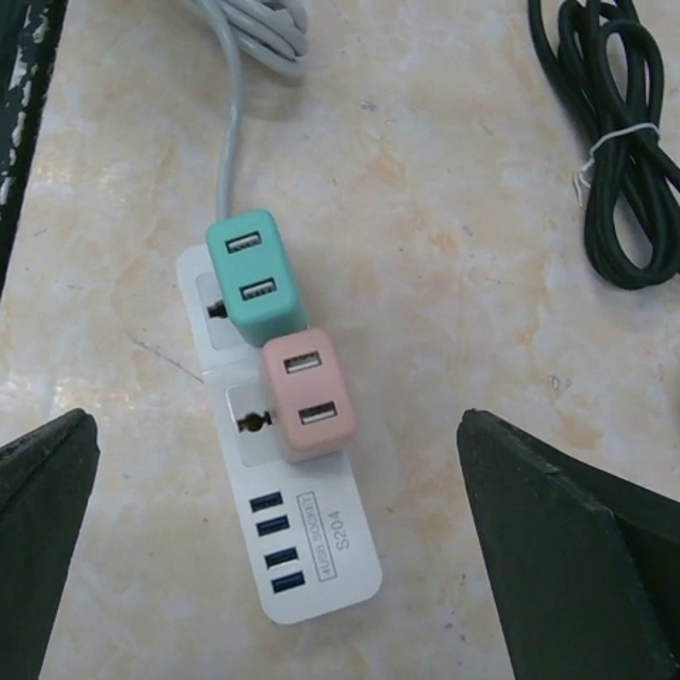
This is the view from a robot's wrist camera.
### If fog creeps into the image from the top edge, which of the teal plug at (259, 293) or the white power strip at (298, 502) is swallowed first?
The teal plug

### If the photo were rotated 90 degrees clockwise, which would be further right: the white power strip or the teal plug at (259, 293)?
The teal plug

